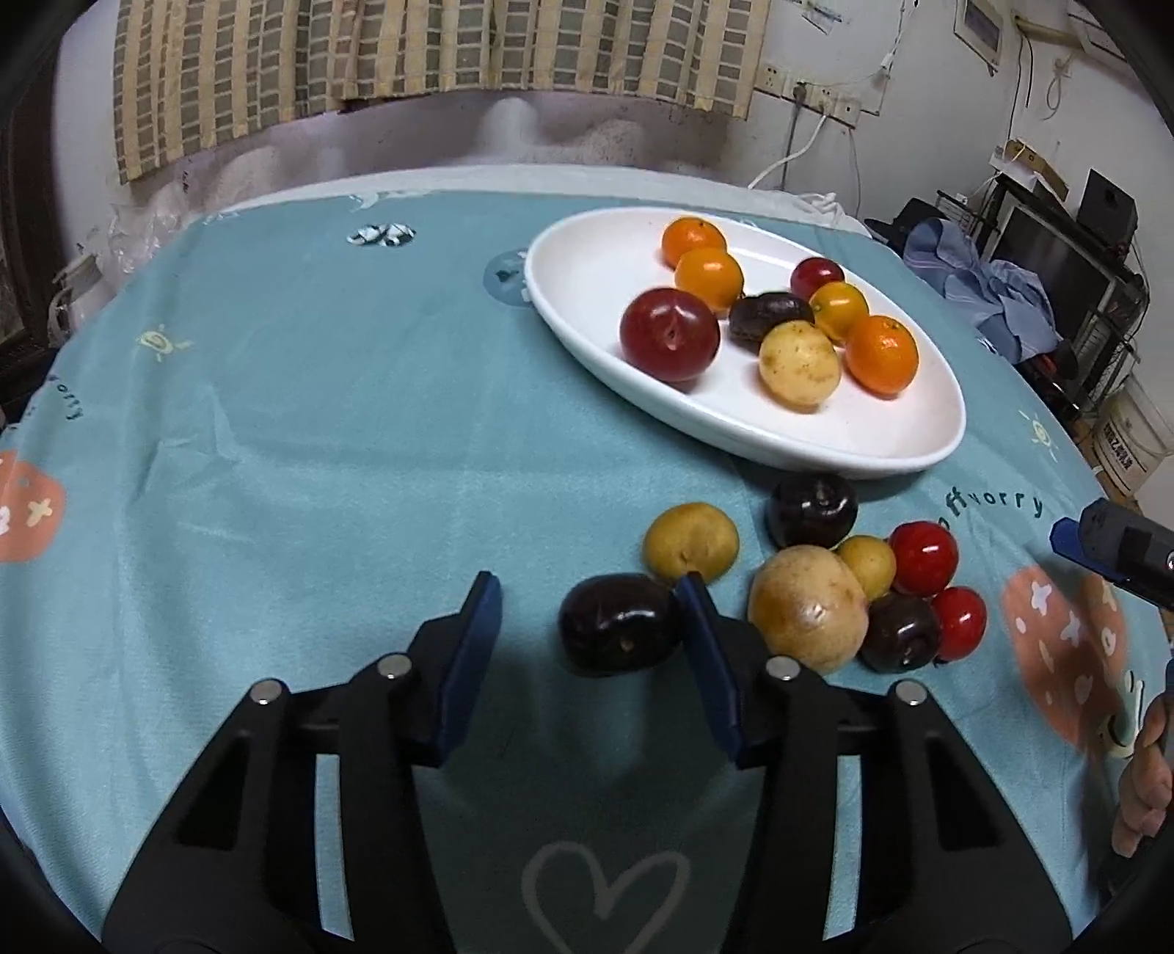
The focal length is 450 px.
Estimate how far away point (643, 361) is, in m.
0.175
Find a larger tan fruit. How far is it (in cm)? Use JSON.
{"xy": [806, 610], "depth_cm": 10.9}
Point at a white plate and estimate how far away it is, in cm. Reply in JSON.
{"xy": [587, 271], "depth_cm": 24.7}
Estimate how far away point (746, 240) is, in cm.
30.0
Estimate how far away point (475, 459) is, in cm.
16.0
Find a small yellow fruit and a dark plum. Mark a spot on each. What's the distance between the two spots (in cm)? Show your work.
Small yellow fruit: at (690, 542), depth ≈ 12.4 cm
Dark plum: at (619, 623), depth ≈ 10.5 cm
Offset in the image plane ≈ 2.7 cm
Depth offset = 12.4 - 10.5 = 1.9 cm
Distance = √(offset in the image plane² + depth offset²) = √(2.7² + 1.9²) = 3.3 cm
